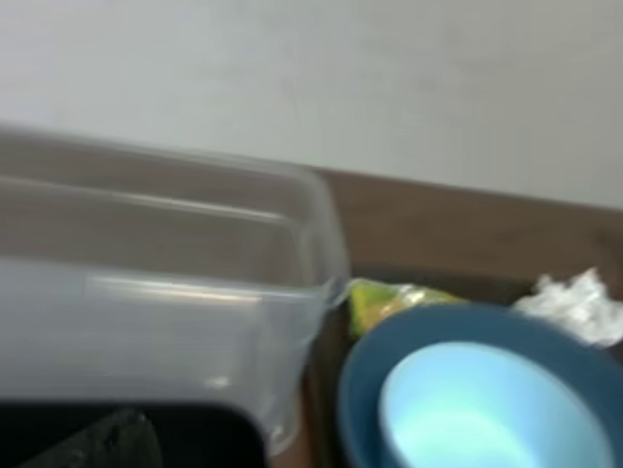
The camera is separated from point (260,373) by 0.294m.
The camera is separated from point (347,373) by 0.314m.
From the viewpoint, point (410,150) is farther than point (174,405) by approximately 0.365m.
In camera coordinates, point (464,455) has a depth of 0.328m.
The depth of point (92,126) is 0.597m.
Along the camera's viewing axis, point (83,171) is 0.370m out.
